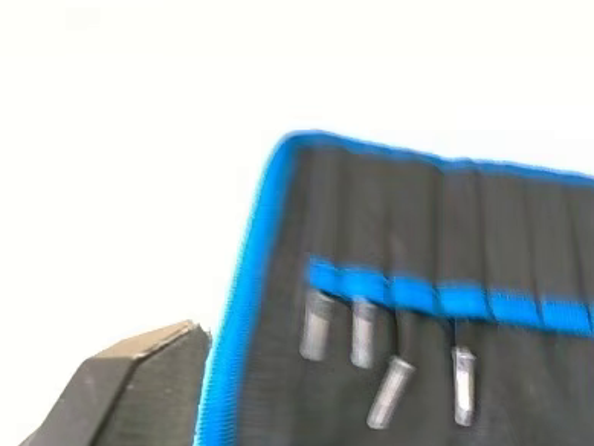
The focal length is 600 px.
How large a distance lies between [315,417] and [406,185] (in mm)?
104

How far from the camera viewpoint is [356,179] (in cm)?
23.7

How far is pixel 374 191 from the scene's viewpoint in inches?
9.29

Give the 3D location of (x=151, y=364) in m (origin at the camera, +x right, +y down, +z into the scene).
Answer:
(-0.019, 0.018, 0.079)

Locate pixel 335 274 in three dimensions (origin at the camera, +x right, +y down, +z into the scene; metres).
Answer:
(0.014, 0.018, 0.212)

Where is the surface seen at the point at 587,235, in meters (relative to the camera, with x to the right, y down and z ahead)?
(0.117, 0.005, 0.232)

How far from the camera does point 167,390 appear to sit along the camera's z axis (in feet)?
0.278

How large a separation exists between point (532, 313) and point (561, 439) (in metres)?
0.047

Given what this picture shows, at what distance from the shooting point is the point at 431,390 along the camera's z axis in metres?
0.190

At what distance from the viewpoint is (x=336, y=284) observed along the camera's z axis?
0.209 metres

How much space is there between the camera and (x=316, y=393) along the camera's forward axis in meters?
0.183

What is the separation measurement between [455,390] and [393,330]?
1.14 inches

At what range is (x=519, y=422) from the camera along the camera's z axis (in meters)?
0.184

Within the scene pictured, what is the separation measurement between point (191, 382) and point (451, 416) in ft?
0.373

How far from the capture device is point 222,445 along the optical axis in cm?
16.6

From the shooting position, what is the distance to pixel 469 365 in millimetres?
198
